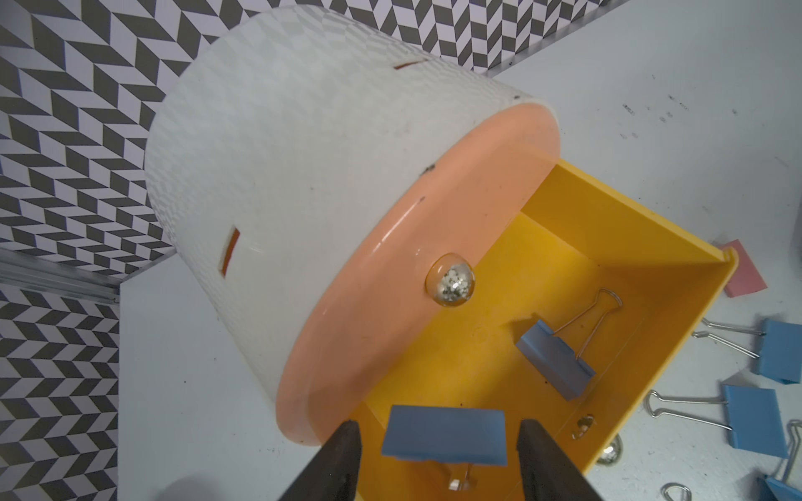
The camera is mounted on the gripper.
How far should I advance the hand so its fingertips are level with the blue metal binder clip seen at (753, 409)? Roughly 0.106m
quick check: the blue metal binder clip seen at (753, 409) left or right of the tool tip Right
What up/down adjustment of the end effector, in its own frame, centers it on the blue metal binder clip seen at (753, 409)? 0.127m down
